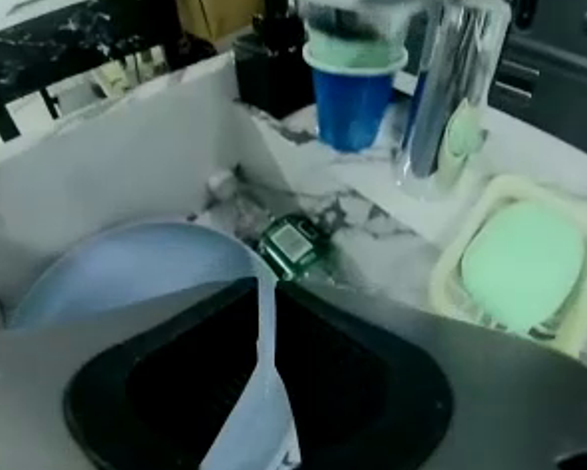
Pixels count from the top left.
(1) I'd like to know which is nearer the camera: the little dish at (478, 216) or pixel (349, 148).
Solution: little dish at (478, 216)
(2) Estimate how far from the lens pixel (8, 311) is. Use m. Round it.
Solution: 0.25
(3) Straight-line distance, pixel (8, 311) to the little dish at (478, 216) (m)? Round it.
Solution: 0.42
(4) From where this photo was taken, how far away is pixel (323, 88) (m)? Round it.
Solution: 0.19
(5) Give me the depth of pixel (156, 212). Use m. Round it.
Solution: 0.31
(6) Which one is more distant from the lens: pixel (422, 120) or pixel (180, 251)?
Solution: pixel (180, 251)
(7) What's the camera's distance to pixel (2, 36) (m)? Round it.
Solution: 0.32
